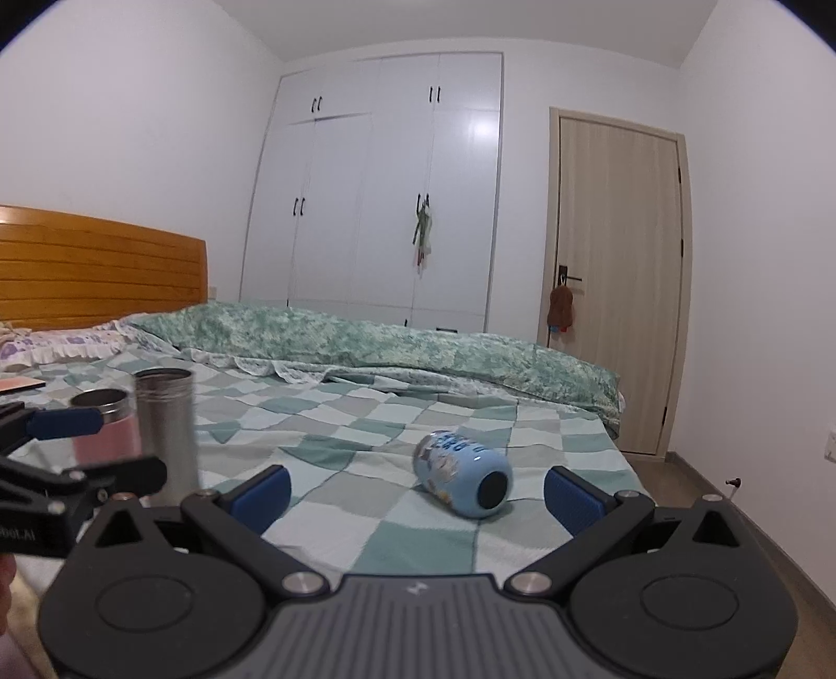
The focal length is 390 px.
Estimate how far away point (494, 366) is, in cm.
101.3
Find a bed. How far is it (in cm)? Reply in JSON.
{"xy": [366, 528], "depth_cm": 35.9}
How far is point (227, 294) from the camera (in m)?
2.381
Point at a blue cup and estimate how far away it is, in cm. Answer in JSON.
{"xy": [463, 481], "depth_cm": 39.6}
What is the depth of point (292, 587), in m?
0.055
